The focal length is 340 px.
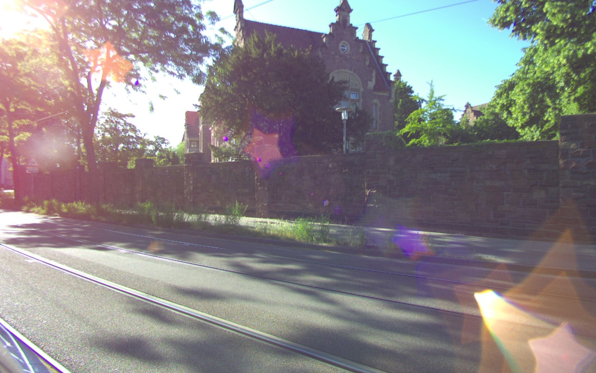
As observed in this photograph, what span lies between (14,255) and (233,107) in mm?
12929

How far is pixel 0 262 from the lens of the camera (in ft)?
22.2

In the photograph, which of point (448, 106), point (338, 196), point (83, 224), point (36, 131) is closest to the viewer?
point (338, 196)

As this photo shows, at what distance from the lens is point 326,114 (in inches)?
687

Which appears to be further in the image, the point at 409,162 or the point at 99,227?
the point at 99,227

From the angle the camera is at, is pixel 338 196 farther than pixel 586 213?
Yes

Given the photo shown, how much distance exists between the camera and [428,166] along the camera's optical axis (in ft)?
31.5

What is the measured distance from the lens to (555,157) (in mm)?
7917

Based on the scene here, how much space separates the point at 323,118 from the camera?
19002 mm

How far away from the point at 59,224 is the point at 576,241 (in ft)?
56.2

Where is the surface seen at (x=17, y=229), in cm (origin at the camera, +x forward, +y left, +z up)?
(1214, 1000, -150)

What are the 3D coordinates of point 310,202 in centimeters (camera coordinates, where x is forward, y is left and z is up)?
(1204, -44, -53)

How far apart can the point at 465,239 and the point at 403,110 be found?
5869cm

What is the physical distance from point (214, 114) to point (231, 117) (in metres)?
2.18

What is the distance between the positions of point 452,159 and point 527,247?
286 cm

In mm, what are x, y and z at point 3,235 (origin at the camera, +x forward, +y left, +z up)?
(10756, 9323, -1493)

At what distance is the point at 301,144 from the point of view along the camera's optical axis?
19.2 m

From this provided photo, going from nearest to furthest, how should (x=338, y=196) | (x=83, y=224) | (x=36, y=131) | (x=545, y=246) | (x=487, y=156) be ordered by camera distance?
(x=545, y=246) < (x=487, y=156) < (x=338, y=196) < (x=83, y=224) < (x=36, y=131)

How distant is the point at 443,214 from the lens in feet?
30.9

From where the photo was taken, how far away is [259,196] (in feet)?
44.2

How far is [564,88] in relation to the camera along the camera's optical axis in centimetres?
1360

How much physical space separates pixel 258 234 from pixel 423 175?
192 inches

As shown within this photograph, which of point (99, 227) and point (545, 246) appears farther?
point (99, 227)
